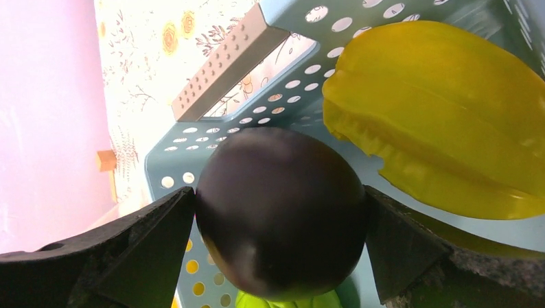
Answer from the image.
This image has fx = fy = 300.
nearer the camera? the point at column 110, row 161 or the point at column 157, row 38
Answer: the point at column 157, row 38
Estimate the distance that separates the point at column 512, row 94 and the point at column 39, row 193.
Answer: 652 millimetres
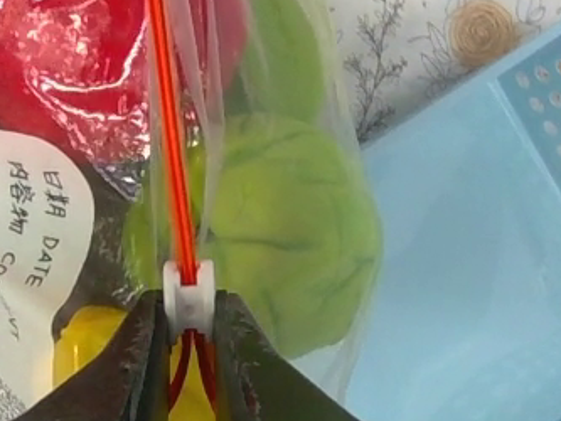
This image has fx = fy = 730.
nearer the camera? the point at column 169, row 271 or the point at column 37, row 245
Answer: the point at column 169, row 271
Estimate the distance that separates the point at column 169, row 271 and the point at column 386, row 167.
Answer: 282 millimetres
